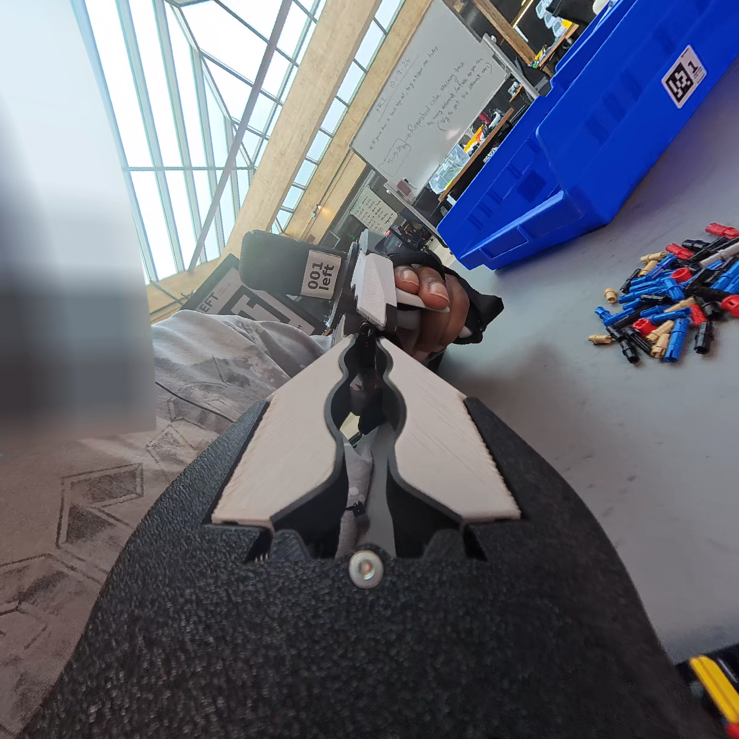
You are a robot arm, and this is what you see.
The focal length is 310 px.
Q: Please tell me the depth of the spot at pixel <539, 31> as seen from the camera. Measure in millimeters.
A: 4490 millimeters
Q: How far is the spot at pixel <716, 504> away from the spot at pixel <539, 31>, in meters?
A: 7.01 meters
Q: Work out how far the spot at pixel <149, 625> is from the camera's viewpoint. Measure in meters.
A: 0.05 meters
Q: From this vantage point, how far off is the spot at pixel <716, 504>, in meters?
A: 0.10 meters
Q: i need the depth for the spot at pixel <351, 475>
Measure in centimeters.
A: 33 centimeters
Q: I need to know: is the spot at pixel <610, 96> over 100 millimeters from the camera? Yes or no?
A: Yes
